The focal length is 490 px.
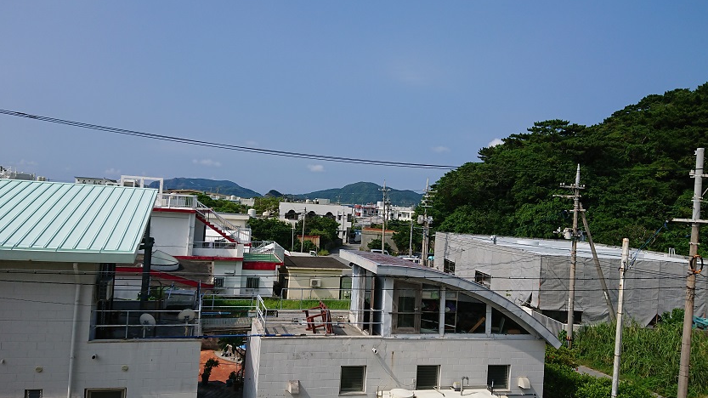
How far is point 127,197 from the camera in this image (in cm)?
1121

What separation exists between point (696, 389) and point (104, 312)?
1767 cm

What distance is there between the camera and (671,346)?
17638 millimetres

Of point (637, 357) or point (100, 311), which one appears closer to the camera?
point (100, 311)

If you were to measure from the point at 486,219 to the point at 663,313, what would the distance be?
65.3 feet

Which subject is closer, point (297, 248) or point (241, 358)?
point (241, 358)

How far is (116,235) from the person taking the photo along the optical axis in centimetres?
919

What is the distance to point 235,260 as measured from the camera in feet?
91.4

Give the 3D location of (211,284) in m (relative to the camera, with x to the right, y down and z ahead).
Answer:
(-7.11, 4.25, 24.17)

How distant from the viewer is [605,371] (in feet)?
59.5

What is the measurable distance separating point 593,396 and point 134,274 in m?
16.2

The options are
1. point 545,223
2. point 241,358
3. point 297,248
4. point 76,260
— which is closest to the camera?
point 76,260

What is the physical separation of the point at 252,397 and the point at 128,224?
442 cm

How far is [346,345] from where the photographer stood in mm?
10361

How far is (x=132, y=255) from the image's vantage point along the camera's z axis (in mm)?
8508

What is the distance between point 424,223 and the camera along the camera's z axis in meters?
35.5

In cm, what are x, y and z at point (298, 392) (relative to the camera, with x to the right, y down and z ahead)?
(-113, 395, 996)

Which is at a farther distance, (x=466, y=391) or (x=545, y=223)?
(x=545, y=223)

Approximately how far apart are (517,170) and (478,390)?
32352 mm

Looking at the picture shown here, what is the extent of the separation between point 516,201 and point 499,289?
17.7 metres

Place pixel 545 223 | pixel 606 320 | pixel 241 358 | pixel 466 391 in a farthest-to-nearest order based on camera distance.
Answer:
pixel 545 223, pixel 606 320, pixel 241 358, pixel 466 391

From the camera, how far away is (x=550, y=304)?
23.0m

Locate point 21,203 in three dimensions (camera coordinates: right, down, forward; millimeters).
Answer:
(-6932, 99, 10074)
